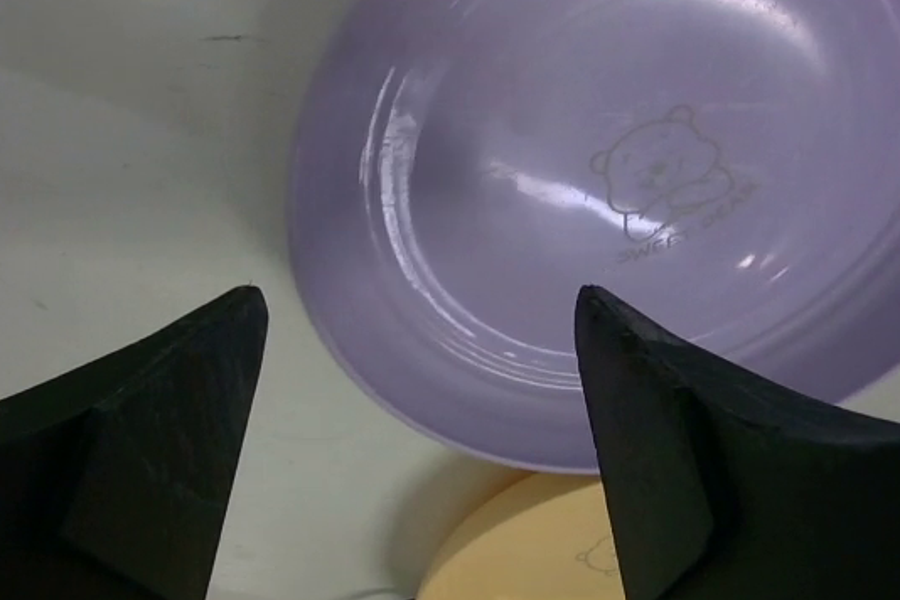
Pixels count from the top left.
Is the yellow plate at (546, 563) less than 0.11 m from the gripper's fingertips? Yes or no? no
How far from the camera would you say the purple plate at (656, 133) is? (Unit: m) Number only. 0.183
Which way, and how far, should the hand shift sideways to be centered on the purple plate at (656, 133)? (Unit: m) right by 0.066
